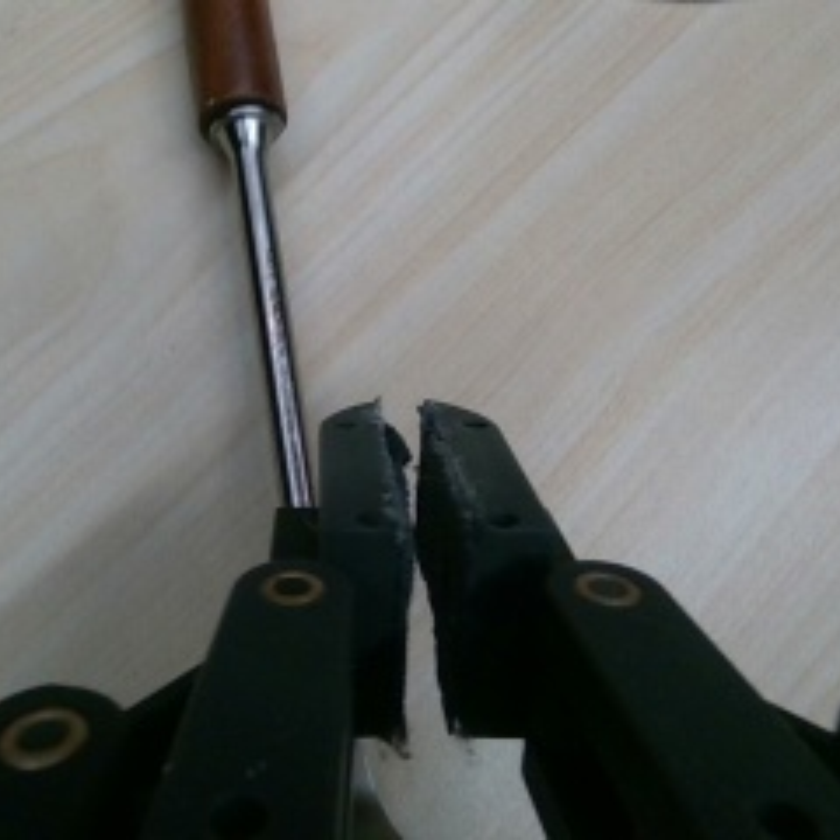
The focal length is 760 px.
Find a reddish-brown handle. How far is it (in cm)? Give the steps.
Pixel: (236, 71)
Edges: (194, 68), (273, 55)
Span in pixels = sqrt((273 - 194)**2 + (68 - 55)**2) = 80 px
Actual span ~ 1.6 cm
Depth = focal length * actual span / span in pixels = 760 * 1.6 / 80 = 15.2 cm
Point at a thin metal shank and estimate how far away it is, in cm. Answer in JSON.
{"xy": [246, 131], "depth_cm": 14.4}
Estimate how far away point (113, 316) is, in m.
0.146
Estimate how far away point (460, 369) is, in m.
0.150
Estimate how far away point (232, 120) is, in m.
0.144
